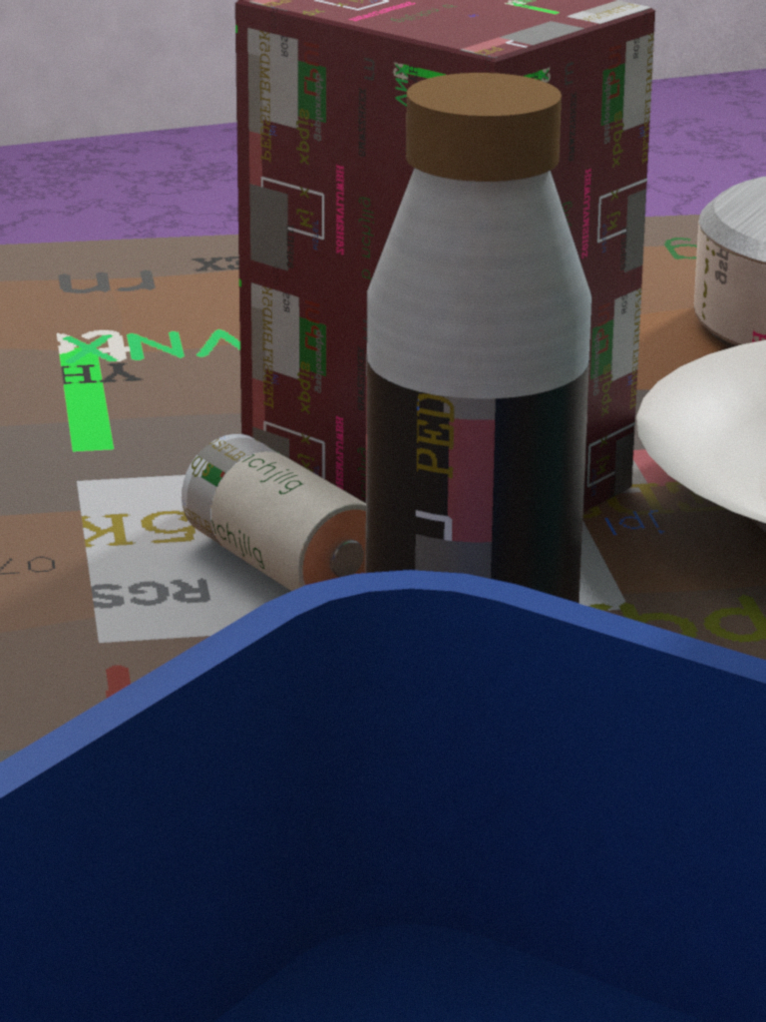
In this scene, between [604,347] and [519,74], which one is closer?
[519,74]

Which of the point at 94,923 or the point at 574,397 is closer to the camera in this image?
the point at 94,923

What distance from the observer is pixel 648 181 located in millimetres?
3213

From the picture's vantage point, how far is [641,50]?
2.120 feet

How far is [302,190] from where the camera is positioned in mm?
654

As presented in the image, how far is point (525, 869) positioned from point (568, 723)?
0.033 metres

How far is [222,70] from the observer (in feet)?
11.102

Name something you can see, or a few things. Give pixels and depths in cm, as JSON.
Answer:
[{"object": "battery", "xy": [274, 513], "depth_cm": 63.1}]

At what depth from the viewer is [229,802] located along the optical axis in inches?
18.44

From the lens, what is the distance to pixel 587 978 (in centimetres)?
49.4

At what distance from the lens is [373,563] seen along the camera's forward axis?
569 millimetres

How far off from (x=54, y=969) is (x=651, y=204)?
108.43 inches

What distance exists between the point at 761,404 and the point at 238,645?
0.952 feet

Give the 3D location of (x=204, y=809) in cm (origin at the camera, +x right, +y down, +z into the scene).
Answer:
(-3.0, 5.0, 46.2)

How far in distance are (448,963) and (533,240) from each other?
140mm

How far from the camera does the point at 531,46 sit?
2.013 ft

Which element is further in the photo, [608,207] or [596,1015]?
[608,207]

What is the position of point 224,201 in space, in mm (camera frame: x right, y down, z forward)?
(-180, -352, 3134)
